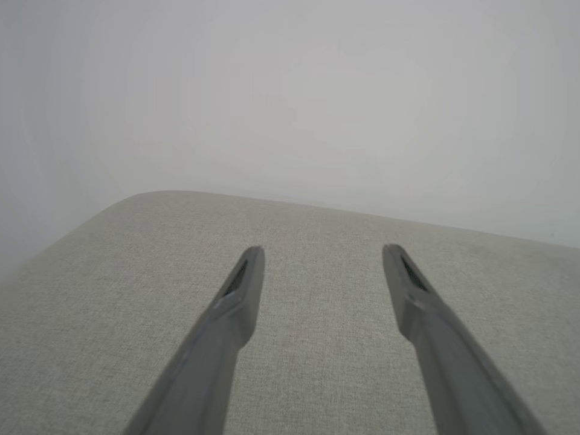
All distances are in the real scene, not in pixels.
Q: So how far is pixel x=176, y=51 from pixel x=368, y=77?
A: roughly 0.367 meters
Q: I need the actual distance from pixel x=227, y=141 to pixel x=109, y=113, not the on-screen one.
A: roughly 0.246 meters
Q: How far away does pixel x=227, y=141 sit from the point where this was shot?
A: roughly 0.656 meters
Q: How far from the camera would you say pixel x=109, y=113 is?
A: roughly 0.651 meters
Q: depth from camera for pixel x=525, y=272
A: roughly 0.367 meters
Q: What depth would a depth sensor at the camera report for pixel x=368, y=77?
A: roughly 0.558 meters
Q: Is the camera more than 0.14 meters away from pixel x=199, y=364? Yes or no?
A: no
